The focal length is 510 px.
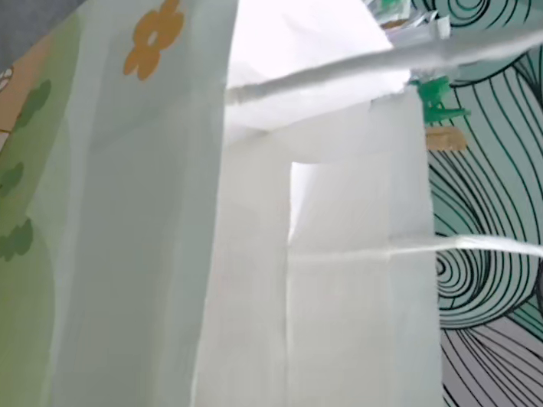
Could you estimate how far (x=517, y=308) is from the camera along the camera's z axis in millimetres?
697

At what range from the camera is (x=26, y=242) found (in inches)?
5.99

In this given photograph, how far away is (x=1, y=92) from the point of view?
20.6cm

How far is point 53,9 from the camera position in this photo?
412 mm

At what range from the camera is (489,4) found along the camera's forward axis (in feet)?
2.26
